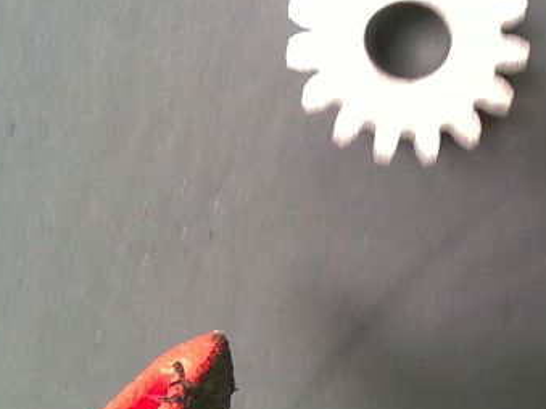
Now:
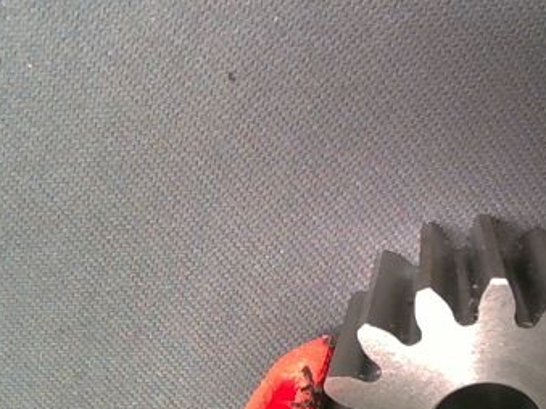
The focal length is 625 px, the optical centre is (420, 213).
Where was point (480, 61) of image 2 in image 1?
out of view
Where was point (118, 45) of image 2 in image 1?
out of view
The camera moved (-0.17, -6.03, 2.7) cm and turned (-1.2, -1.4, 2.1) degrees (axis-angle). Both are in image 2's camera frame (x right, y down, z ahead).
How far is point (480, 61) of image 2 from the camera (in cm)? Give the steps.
In image 1: out of view, so can't triangulate
Estimated depth ≈ 8.8 cm
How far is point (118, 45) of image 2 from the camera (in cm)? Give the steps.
In image 1: out of view, so can't triangulate
Estimated depth ≈ 9.0 cm
